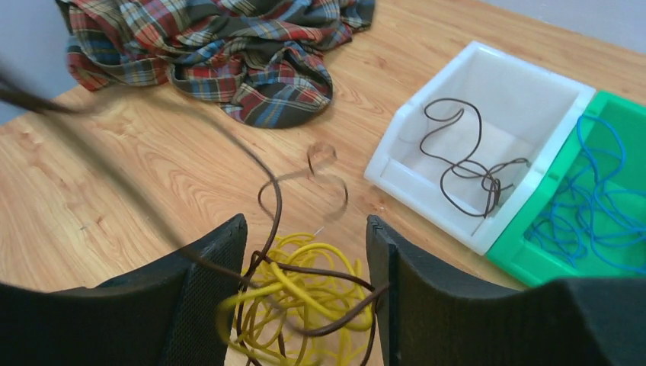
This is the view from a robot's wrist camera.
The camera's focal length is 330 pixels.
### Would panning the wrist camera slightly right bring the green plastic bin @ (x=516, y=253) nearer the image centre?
yes

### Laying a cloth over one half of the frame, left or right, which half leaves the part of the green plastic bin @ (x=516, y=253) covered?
right

